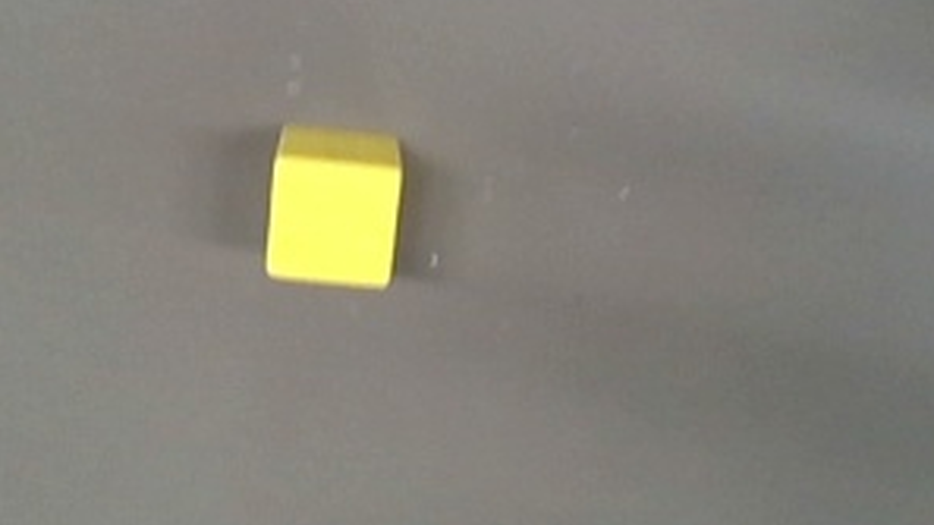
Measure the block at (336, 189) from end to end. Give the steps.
Real size ≈ 6.4 cm
Opposite edges: (329, 283), (341, 129)
Size in pixels = √((341 − 329)² + (283 − 129)²) = 154 px
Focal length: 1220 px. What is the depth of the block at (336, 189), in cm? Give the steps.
Depth = focal length × real size / size in pixels = 1220 × 6.4 / 154 = 50.7 cm
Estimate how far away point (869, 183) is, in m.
0.520
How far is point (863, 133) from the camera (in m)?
0.514
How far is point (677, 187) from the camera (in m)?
0.521
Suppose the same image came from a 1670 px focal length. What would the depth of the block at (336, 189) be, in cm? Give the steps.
Depth = focal length × real size / size in pixels = 1670 × 6.4 / 154 = 69.4 cm
